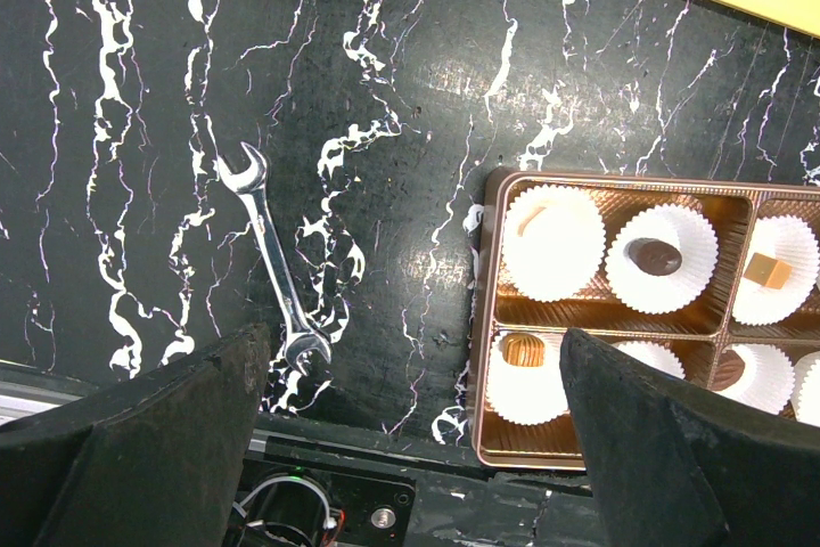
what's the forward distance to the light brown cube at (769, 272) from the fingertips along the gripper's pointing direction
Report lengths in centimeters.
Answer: 14.0 centimeters.
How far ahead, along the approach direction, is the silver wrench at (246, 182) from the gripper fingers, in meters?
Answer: 0.186 meters.
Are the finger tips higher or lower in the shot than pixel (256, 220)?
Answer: Lower.
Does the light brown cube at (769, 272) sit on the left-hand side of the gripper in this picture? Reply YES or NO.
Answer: NO.
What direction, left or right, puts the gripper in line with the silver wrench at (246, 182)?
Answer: Left.
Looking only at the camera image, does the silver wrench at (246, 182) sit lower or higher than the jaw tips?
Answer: Higher.
